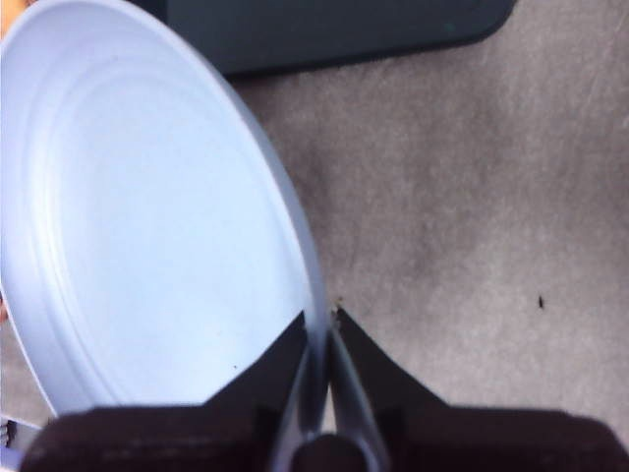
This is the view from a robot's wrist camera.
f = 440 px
- Camera-to-surface at (x=565, y=130) range? Report lengths in m.
- It's about 0.213 m away.
- Distance from camera to the surface at (x=300, y=107) minus distance to the surface at (x=531, y=137): what is it? Report lengths in m.
- The gap is 0.051 m.
- Which one is closer to the lens, the surface at (x=136, y=361) or the surface at (x=226, y=215), in this image?
- That would be the surface at (x=226, y=215).
